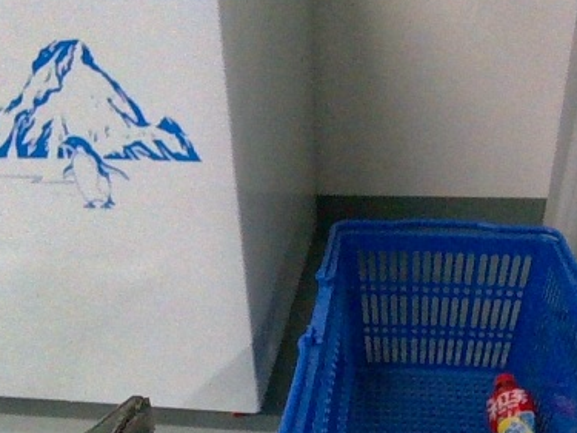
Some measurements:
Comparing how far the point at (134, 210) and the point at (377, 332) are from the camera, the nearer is the point at (134, 210).
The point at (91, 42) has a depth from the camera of 61 cm.
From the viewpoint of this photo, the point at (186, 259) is 69 cm away.
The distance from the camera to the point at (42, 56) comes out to 62 cm.
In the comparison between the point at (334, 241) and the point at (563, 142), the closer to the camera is the point at (334, 241).
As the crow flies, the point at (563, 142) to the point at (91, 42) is 76 cm.
